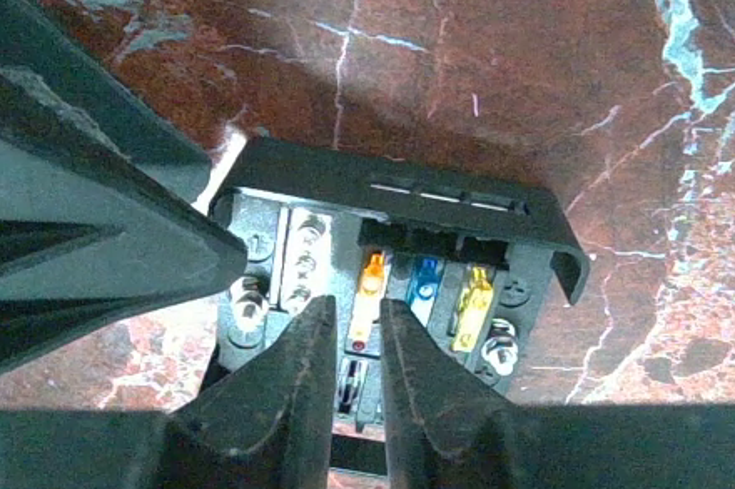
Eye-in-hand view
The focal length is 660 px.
<question>fingertips—the yellow fuse seen at x=475, y=302 distance in metres?</question>
<answer>approximately 0.033 metres</answer>
<question>Sideways move to line up with the blue fuse seen at x=426, y=281, please. Report lengths in metres.</question>
<answer>right by 0.021 metres</answer>
<question>fingertips to the blue fuse seen at x=426, y=281, forward component along the approach axis only in metres?</question>
<answer>approximately 0.008 metres</answer>
